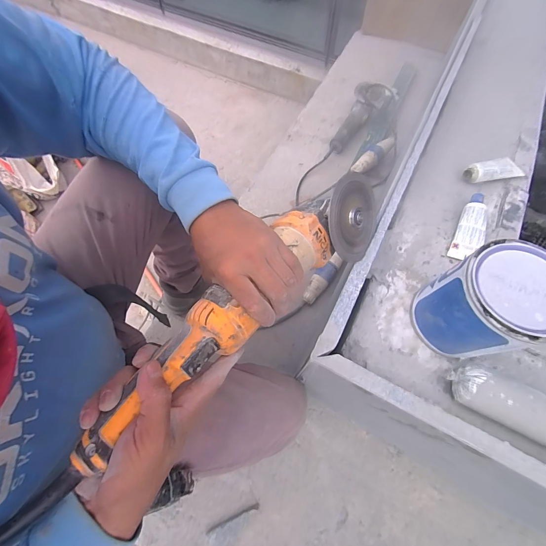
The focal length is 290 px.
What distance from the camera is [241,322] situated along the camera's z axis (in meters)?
0.271

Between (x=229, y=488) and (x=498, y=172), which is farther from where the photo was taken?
(x=229, y=488)

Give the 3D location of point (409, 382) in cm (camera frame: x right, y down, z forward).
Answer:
(16.4, 13.2, 35.5)

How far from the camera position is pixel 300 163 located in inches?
40.45

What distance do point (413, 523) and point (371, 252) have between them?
24.71 inches

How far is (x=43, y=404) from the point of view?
0.236 metres

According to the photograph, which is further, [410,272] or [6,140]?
[410,272]

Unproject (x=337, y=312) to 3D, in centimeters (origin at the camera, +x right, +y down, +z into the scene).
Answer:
(7.6, 4.7, 34.6)

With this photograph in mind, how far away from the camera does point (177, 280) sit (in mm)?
650

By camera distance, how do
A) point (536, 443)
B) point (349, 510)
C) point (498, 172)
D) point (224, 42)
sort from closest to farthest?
point (536, 443) → point (498, 172) → point (349, 510) → point (224, 42)

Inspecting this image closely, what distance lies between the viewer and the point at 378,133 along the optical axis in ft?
3.454

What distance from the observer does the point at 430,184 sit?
490 mm

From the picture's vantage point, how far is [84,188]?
39.7 centimetres

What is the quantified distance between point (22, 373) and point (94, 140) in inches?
9.93

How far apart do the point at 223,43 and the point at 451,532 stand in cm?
268.6

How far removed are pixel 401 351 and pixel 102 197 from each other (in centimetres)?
44.0

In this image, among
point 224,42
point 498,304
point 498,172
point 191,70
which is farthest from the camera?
point 191,70

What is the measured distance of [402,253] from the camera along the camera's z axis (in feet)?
1.416

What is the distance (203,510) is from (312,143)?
43.88 inches

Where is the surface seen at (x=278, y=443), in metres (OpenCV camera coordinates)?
(0.009, 0.290, 0.501)

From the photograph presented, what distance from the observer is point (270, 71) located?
77.50 inches

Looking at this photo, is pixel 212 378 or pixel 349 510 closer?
pixel 212 378

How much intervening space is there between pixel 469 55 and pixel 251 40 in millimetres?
1799
